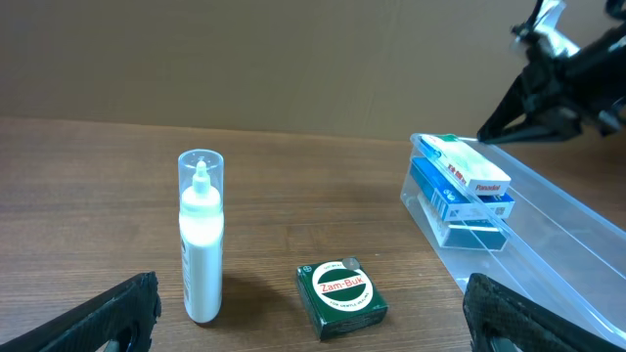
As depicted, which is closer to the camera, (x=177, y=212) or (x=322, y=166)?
(x=177, y=212)

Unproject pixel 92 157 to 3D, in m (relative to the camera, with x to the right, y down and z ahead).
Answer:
(-0.315, -0.027, 0.446)

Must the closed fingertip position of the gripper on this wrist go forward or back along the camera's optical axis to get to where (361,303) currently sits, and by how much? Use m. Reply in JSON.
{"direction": "forward", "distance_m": 0.177}

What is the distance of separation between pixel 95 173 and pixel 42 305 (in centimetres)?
20.8

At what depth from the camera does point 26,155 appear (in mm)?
427

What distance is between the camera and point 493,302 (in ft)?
0.264

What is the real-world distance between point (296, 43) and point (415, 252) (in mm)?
391

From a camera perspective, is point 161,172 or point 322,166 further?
point 322,166

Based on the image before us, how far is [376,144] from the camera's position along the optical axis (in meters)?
0.645

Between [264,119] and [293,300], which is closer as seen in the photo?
[293,300]

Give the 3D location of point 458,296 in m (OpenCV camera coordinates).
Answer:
(0.150, 0.125, 0.328)

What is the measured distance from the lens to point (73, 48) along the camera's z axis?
1.599 feet

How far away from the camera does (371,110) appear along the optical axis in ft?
2.092

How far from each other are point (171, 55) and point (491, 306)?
56.9 cm

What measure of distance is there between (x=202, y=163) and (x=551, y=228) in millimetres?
394

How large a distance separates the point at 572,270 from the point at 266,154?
1.431 feet

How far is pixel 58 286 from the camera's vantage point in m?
0.268

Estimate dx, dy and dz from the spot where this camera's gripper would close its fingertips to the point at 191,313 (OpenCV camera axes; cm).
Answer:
(-9.9, 7.7, 16.0)

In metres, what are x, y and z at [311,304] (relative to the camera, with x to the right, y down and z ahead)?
(-0.002, 0.109, 0.271)

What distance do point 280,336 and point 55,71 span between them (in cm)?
54.1

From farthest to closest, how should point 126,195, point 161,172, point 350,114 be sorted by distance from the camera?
1. point 350,114
2. point 161,172
3. point 126,195

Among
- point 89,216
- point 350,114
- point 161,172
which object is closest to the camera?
point 89,216

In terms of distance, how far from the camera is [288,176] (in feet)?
1.592

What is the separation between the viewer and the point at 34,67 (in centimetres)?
49.1

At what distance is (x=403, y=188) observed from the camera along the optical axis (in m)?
0.467

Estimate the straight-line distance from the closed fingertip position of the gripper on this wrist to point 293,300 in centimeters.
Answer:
21.5

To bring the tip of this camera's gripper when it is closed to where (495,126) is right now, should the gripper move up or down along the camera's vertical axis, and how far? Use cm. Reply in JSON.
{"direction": "up", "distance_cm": 8.9}
